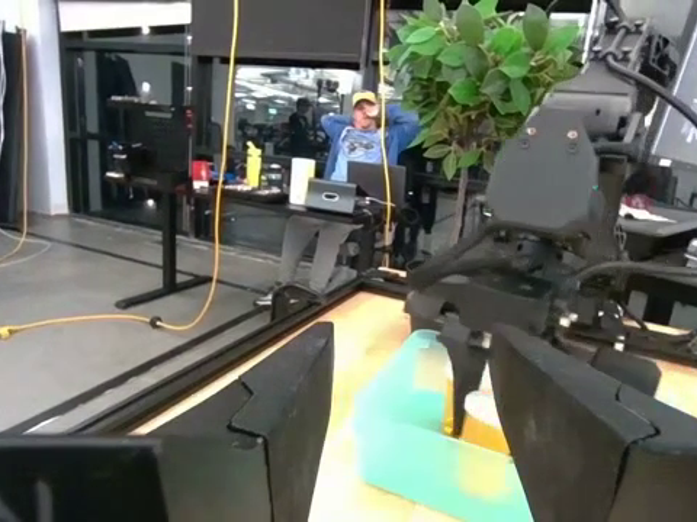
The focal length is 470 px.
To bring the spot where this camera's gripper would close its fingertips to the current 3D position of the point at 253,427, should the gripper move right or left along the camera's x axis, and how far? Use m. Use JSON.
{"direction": "left", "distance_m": 0.028}

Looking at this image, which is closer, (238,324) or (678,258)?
(678,258)

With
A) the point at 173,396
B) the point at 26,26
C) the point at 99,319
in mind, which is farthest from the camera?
the point at 26,26

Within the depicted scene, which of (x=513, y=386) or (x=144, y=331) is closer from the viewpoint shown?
(x=513, y=386)

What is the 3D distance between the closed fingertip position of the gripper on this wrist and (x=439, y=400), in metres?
0.40

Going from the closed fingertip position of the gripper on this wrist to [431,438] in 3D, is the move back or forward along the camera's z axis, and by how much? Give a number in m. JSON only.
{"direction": "forward", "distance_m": 0.210}

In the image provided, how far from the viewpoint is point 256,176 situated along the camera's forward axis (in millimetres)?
2514

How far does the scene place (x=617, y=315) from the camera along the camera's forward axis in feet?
2.27

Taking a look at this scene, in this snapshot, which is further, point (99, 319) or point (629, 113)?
point (99, 319)

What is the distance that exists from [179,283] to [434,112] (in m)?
3.11

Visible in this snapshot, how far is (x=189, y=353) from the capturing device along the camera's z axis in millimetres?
2408

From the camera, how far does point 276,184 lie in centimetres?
246.6

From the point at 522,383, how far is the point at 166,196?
2924 mm

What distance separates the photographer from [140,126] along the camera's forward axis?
2449 millimetres

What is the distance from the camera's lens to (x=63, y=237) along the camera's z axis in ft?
14.43

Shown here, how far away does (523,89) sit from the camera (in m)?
0.48

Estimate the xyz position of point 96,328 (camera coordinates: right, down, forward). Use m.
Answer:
(-1.366, 0.368, 2.601)

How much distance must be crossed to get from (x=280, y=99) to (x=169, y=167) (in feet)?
5.88

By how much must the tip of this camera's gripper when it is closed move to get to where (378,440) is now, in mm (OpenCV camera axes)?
(7, 111, 233)

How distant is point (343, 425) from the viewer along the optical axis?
0.43 m

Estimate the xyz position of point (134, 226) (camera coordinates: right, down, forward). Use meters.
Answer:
(-2.214, -0.353, 4.963)

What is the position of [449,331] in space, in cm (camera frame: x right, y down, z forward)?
(7.7, 5.4, 35.6)

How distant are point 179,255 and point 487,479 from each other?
3996 millimetres

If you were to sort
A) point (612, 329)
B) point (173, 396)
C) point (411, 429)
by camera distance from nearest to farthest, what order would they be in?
point (411, 429) → point (173, 396) → point (612, 329)

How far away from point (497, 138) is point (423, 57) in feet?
0.40

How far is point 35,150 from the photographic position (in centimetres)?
466.8

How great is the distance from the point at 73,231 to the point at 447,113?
193.63 inches
